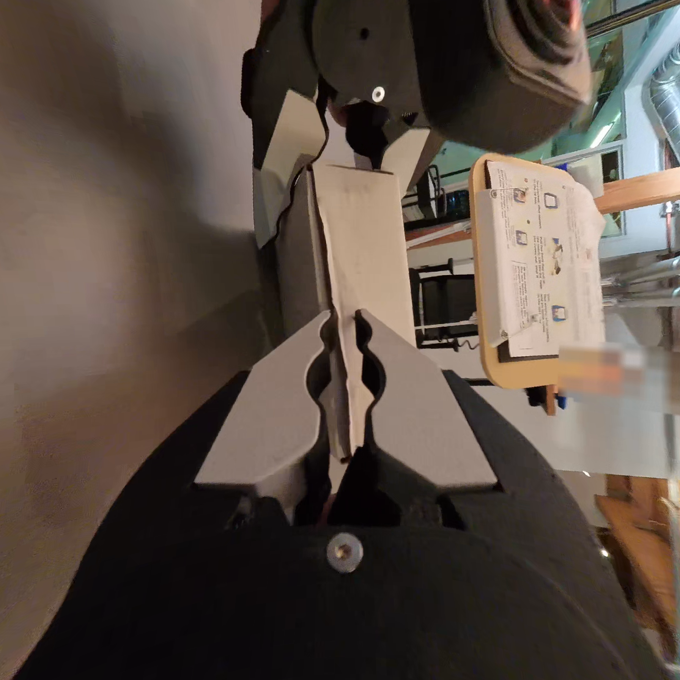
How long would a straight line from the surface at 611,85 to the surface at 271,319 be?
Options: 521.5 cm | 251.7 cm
521.5 cm
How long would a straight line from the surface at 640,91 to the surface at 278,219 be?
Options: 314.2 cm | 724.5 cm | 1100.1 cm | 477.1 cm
477.1 cm
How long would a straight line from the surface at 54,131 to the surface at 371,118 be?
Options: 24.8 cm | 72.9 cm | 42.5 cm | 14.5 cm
14.5 cm
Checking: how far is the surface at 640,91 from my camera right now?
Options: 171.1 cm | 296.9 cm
296.9 cm
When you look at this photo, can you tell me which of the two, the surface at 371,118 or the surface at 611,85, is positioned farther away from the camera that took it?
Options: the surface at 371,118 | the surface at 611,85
the surface at 611,85
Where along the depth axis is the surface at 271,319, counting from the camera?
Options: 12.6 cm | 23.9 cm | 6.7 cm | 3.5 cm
23.9 cm
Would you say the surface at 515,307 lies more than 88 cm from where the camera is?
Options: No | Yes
No
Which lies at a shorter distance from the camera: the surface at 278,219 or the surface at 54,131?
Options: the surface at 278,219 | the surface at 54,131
the surface at 54,131
